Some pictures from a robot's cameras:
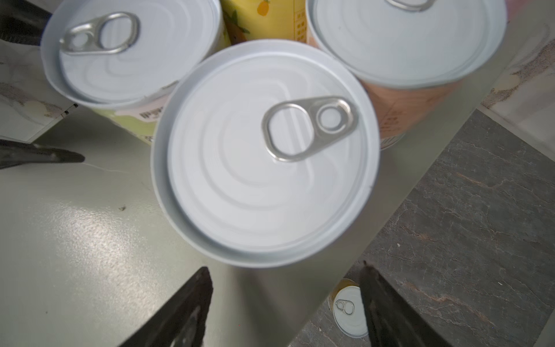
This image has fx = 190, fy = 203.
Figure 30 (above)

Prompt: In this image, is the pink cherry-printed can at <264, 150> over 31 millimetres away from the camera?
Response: yes

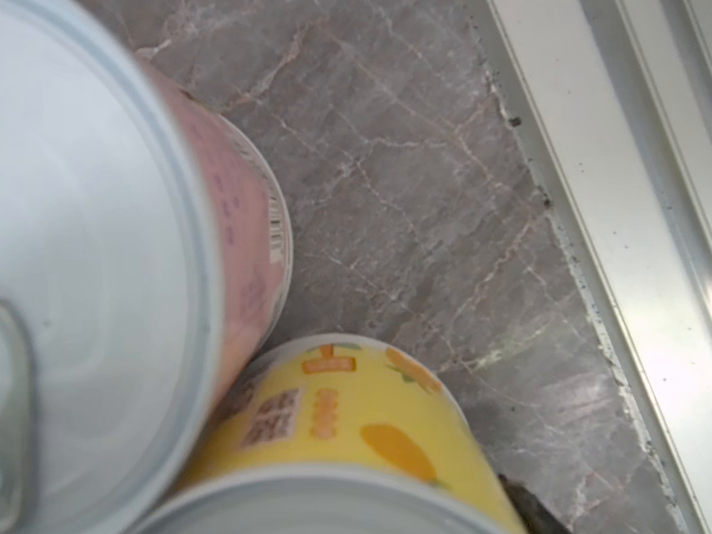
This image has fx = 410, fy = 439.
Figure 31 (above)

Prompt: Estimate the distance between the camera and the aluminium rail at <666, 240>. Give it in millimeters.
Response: It's roughly 128 millimetres from the lens.

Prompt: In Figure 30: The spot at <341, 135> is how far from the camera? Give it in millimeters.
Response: Roughly 67 millimetres from the viewpoint.

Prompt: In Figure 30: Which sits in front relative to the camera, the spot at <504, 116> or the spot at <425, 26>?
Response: I'd say the spot at <425, 26>.

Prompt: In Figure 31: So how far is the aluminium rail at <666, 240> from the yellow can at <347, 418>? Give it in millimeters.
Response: It's about 113 millimetres.

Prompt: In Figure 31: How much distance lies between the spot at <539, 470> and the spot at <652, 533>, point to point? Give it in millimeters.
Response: They're about 34 millimetres apart.

